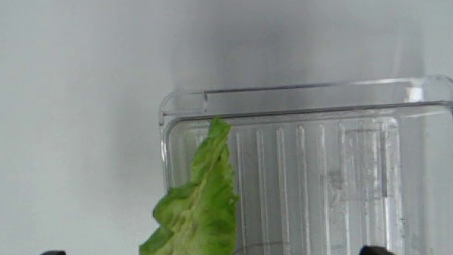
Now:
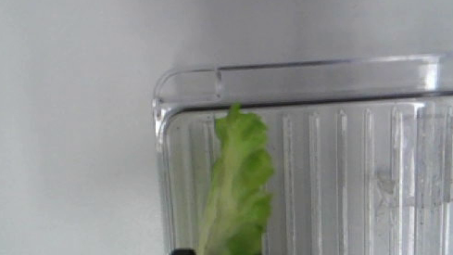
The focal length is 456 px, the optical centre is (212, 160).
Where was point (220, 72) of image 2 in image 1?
[206, 94]
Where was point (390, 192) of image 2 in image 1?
[340, 188]
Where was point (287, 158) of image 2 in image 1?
[260, 162]
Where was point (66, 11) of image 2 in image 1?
[92, 52]
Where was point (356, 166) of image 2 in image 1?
[313, 168]
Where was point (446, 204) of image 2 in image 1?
[384, 198]
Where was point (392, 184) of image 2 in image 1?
[341, 182]
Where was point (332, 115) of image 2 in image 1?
[293, 129]
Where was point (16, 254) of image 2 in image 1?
[47, 240]
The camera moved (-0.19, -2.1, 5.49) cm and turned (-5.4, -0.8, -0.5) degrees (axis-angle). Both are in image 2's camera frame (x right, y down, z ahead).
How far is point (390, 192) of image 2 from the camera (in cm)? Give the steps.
Same point in image 1: (340, 188)
Lens distortion: small
With the camera's turn undone = (340, 188) rotated by (5.4, 0.8, 0.5) degrees = (347, 146)
Shift in y = 146 - 192 = -46 px
Pixels from centre = 146 - 160 = -14 px
Depth = (focal length * move down - pixels from centre * move ahead) / shift = (456 * (-2.1) - (-14) * 5.49) / (-46) = (-957.6 - (-76.86)) / (-46) = -880.74 / (-46) = 19.1 cm
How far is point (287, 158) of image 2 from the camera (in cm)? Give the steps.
Same point in image 1: (260, 162)
Lens distortion: small
With the camera's turn undone = (260, 162) rotated by (5.4, 0.8, 0.5) degrees = (267, 119)
Shift in y = 119 - 158 = -39 px
Pixels from centre = 119 - 160 = -41 px
Depth = (focal length * move down - pixels from centre * move ahead) / shift = (456 * (-2.1) - (-41) * 5.49) / (-39) = (-957.6 - (-225.09)) / (-39) = -732.51 / (-39) = 18.8 cm
